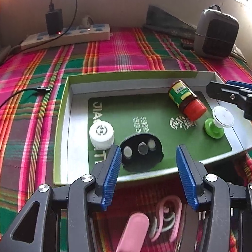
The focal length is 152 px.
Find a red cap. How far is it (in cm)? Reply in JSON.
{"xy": [195, 109], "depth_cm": 19.4}
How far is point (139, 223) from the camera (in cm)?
9.9
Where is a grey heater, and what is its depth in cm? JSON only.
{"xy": [216, 34], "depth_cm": 30.9}
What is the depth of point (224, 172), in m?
0.162
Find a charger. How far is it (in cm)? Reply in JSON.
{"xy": [54, 21], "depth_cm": 28.3}
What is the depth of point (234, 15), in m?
0.452
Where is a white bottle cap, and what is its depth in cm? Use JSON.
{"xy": [101, 133], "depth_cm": 15.3}
